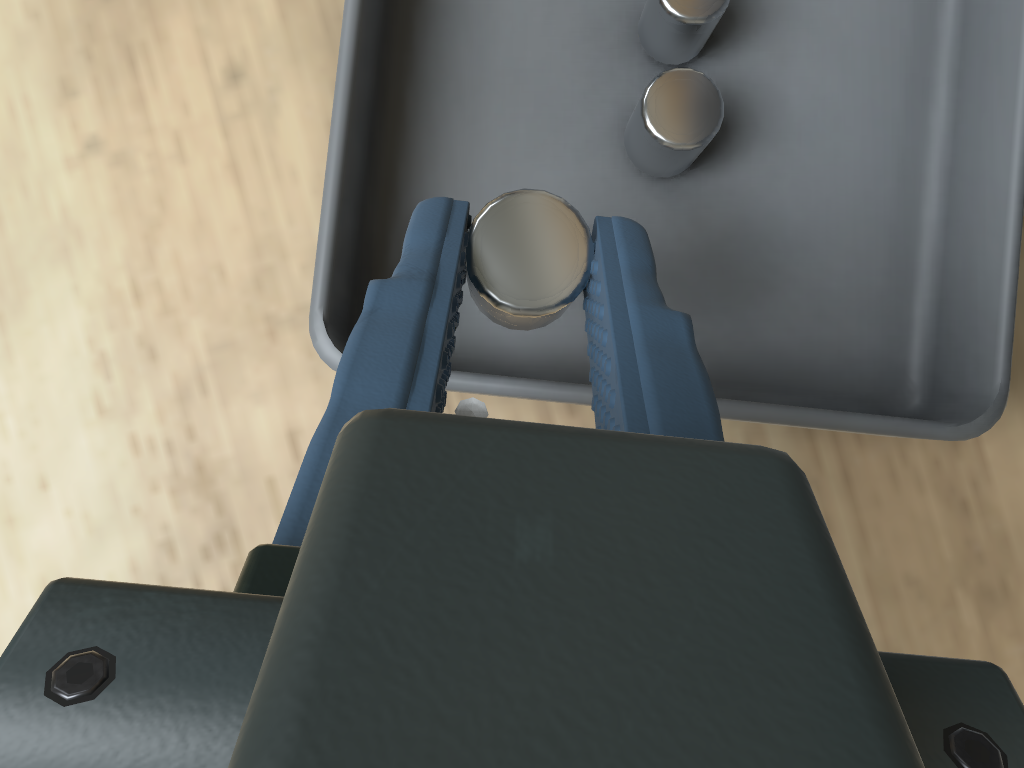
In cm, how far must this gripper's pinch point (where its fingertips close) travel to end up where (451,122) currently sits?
9.4

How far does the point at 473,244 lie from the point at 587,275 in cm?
2.3

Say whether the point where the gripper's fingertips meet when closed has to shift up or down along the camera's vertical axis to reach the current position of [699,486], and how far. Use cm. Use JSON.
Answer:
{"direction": "down", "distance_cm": 3.6}

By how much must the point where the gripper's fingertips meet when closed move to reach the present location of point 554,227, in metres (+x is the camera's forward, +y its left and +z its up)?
(-0.013, -0.005, 0.001)

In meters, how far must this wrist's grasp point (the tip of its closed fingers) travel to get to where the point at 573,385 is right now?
0.05

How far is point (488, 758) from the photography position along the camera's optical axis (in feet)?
0.11

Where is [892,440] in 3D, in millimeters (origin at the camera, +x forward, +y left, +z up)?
(249, -122, -18)

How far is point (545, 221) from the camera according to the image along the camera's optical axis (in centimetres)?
15.3

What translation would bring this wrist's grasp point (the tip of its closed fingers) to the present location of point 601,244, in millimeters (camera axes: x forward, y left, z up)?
(-16, -14, -3)

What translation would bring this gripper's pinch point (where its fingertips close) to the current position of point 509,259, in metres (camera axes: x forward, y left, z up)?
(-0.014, 0.004, -0.006)

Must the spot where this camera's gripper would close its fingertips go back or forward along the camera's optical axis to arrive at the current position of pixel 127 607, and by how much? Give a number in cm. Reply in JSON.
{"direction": "back", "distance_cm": 10.4}

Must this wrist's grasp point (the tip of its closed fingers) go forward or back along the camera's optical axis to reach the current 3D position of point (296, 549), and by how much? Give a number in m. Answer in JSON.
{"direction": "back", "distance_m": 0.088}

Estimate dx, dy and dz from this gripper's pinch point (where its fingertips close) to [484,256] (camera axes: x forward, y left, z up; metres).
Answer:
(-0.014, 0.009, -0.005)

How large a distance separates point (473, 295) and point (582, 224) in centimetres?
3.0

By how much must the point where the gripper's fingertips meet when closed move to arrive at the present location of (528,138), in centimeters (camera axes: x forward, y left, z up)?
(7.7, -0.2, 4.7)

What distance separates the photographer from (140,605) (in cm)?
6.2

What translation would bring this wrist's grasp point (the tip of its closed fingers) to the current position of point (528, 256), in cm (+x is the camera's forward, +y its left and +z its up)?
(-1.3, 0.0, -0.5)

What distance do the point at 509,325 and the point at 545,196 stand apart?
3.1cm

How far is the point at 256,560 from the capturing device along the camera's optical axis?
0.08 meters

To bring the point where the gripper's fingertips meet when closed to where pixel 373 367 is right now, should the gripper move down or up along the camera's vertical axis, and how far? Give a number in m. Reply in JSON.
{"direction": "down", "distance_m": 0.028}
